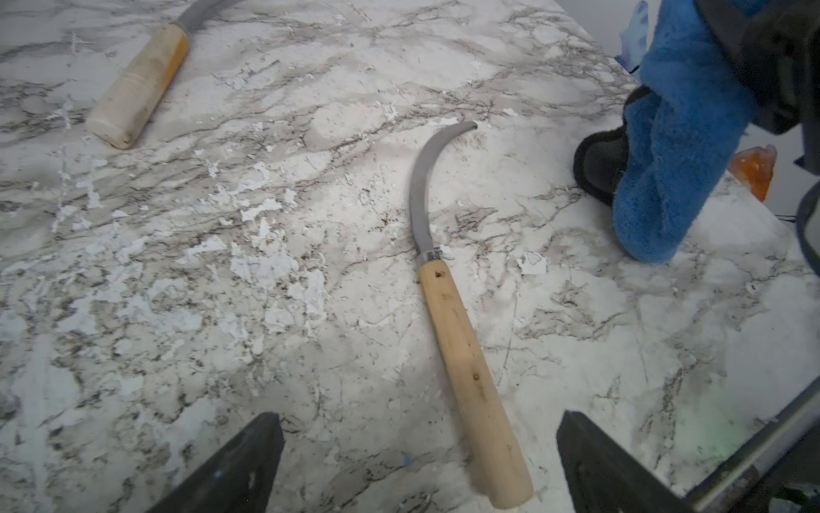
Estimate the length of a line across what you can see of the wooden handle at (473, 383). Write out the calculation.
Actual size ≈ 2.1 cm
Opposite edges: (454, 390), (491, 377)
Apparent size = √((491 - 454)² + (390 - 377)²) = 39 px
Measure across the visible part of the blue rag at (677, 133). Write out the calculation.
Actual size ≈ 6.5 cm
Opposite edges: (625, 115), (733, 153)
Apparent size = √((733 - 625)² + (153 - 115)²) = 114 px
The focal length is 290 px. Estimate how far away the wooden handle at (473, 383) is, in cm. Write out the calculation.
Distance from the camera = focal length × actual size / apparent size = 290 × 2.1 / 39 = 15.6 cm
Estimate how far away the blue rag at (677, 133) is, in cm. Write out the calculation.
Distance from the camera = focal length × actual size / apparent size = 290 × 6.5 / 114 = 16.5 cm
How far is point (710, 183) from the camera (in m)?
0.164
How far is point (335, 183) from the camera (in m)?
0.228
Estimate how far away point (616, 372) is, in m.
0.196
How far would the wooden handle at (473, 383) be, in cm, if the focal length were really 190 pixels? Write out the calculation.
Distance from the camera = focal length × actual size / apparent size = 190 × 2.1 / 39 = 10.2 cm
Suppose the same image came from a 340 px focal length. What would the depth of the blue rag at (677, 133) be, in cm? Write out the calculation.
Distance from the camera = focal length × actual size / apparent size = 340 × 6.5 / 114 = 19.4 cm
